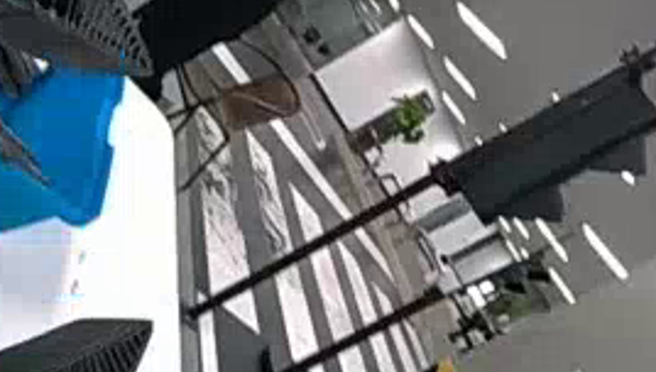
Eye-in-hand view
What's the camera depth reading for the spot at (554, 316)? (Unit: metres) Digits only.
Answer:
2.18
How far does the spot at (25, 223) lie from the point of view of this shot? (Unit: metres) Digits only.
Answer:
0.39
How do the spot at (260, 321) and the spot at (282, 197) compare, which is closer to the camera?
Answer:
spot at (260, 321)
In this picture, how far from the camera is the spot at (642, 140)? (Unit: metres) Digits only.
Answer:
1.91
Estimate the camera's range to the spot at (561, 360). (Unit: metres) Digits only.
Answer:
2.06
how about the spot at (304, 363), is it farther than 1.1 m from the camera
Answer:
yes
